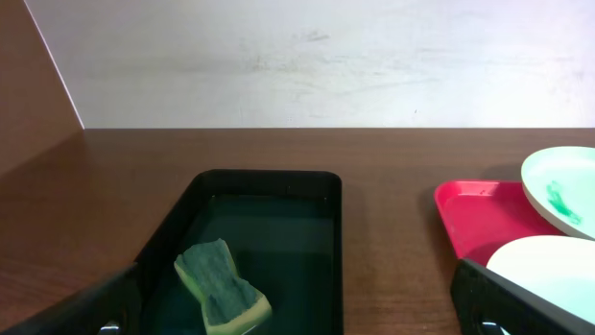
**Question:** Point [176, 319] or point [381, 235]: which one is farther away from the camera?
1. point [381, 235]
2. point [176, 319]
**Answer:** 1.

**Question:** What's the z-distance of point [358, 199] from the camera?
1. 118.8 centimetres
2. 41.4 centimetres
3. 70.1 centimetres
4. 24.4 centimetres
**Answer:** 2.

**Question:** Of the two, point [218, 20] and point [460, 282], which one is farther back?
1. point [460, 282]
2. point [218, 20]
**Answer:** 2.

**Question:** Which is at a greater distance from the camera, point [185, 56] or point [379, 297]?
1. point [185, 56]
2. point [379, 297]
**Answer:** 1.

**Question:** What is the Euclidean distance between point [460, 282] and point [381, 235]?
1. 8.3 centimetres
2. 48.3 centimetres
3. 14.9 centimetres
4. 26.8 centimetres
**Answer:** 4.

